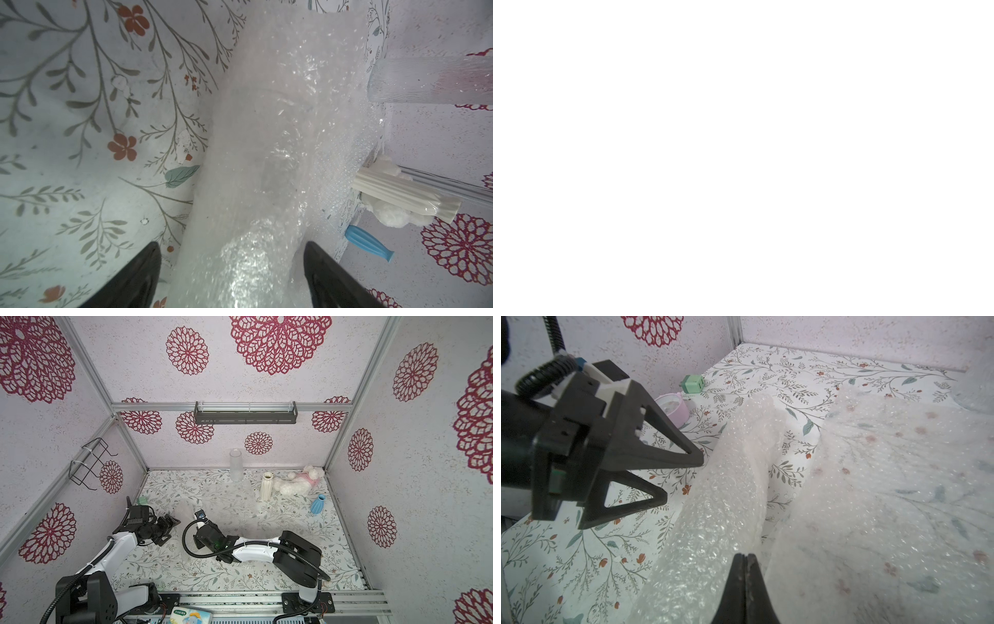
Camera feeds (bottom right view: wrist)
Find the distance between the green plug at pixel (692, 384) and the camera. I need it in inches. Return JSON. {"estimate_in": 16.7}
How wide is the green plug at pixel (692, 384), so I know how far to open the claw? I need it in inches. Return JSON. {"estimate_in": 2.3}
